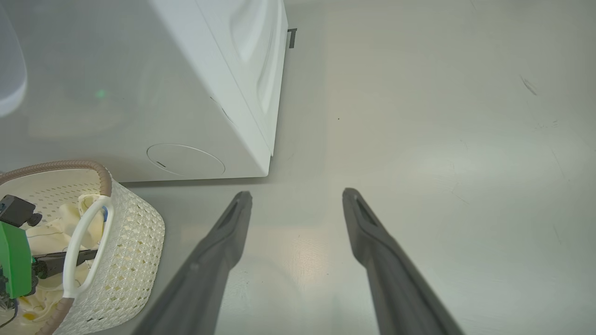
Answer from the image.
Please tell me the depth of point (457,39) as seen from the camera. I need it in cm. Leave out the unit.

45.9

20 centimeters: is point (317,239) farther than that from the camera? (Y/N)

Y.

How far back from the lens is point (238,324)? I need it in cm. Leave out the unit.

29.5

Report the depth value at point (127,88). I need it in cm. Leave out the unit.

20.0

is point (159,24) behind point (319,72) depth-wise
(Y/N)

N.

